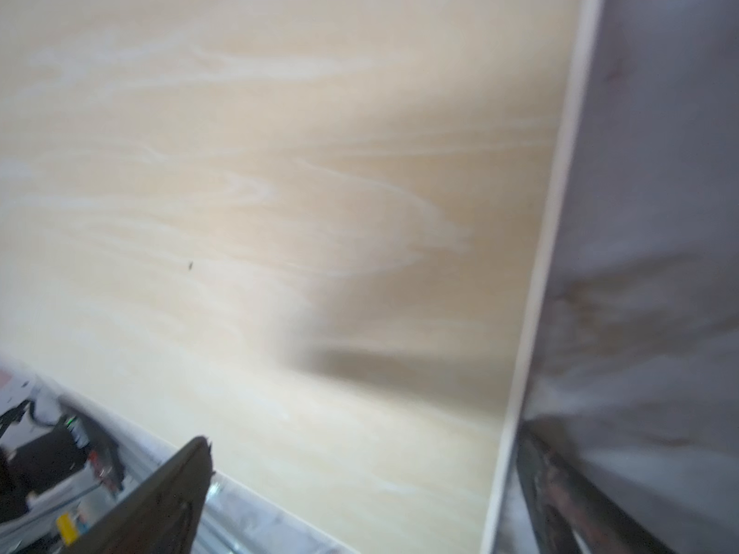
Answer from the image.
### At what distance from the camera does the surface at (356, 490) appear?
13.5 cm

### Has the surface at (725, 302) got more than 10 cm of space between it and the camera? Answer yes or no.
No

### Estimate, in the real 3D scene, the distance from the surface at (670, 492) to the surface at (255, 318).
13.5 cm

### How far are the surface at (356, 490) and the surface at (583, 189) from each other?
13.4 cm

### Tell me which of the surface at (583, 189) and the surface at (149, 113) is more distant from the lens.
The surface at (149, 113)

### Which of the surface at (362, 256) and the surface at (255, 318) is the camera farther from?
The surface at (255, 318)

